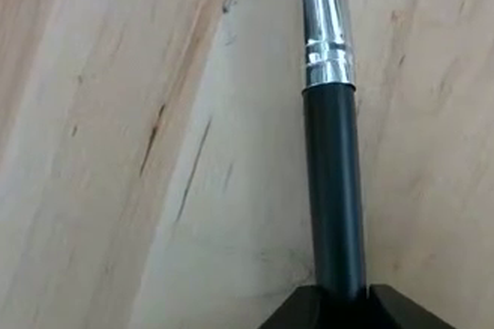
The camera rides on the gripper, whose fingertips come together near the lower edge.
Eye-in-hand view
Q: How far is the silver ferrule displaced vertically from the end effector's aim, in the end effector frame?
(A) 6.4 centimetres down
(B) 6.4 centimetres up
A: B
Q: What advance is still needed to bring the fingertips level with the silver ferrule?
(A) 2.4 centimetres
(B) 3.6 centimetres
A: A
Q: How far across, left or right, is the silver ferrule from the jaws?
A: 0.6 centimetres left
